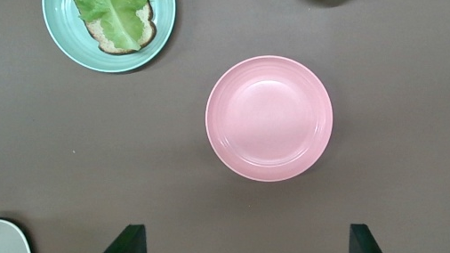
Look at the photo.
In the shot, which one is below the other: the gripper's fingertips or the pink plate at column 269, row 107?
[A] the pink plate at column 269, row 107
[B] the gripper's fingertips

B

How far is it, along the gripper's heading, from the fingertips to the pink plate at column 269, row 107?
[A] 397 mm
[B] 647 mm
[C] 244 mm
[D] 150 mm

A

